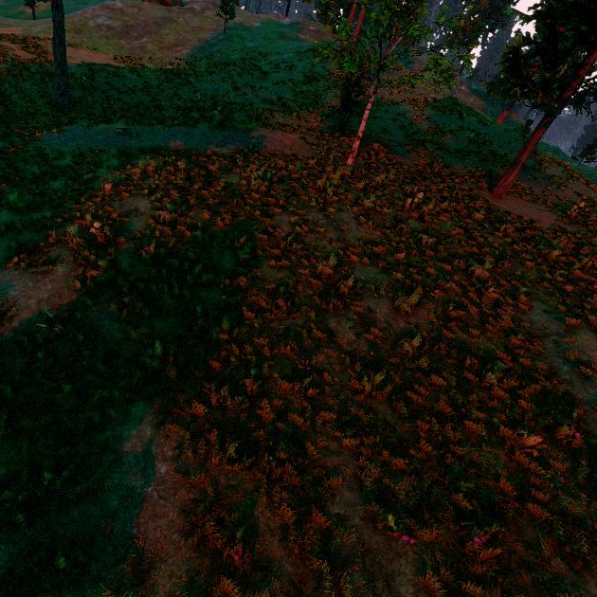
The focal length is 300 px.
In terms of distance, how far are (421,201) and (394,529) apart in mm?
11089

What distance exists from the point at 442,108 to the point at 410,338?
24.7m

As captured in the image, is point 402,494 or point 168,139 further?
point 168,139

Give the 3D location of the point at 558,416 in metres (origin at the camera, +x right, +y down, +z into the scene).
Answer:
(4.95, 2.24, 5.74)

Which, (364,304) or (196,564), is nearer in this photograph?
(196,564)

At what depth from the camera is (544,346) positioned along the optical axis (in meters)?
7.33

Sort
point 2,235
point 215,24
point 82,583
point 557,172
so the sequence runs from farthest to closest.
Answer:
point 215,24 → point 557,172 → point 2,235 → point 82,583

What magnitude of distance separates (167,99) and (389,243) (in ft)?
72.4

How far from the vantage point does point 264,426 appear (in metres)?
5.39

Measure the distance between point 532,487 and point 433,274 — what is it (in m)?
5.00

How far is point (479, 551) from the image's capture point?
4119 millimetres

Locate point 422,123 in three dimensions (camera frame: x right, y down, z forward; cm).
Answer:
(898, -1267, 2195)

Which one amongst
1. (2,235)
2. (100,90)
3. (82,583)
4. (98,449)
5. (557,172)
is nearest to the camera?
(82,583)

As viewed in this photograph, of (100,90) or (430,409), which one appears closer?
(430,409)

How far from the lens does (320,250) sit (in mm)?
8967

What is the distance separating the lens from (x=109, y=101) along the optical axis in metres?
20.3

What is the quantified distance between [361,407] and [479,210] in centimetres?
1055

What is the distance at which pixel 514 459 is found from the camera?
17.2 ft

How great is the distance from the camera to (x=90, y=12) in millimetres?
31975

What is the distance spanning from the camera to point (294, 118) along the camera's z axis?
65.2 ft

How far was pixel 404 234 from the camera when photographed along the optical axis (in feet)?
32.6

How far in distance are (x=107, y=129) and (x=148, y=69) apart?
1246 cm

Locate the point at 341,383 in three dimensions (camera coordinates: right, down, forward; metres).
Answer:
(0.87, 1.70, 6.06)
